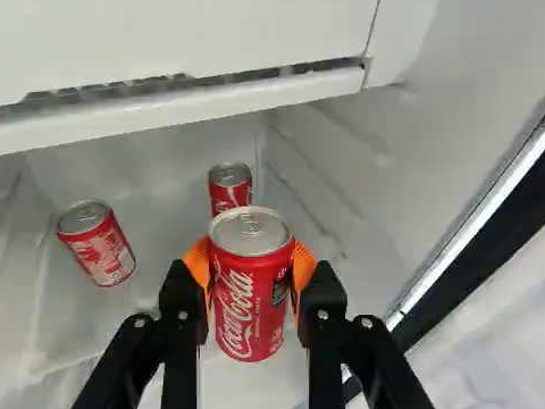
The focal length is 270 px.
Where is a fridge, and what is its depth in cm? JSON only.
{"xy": [391, 69], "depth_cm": 20.9}
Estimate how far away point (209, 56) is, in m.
0.146
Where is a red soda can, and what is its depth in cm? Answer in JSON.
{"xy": [229, 178], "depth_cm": 33.7}
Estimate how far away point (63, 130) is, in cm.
14.3
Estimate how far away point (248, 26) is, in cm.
14.4
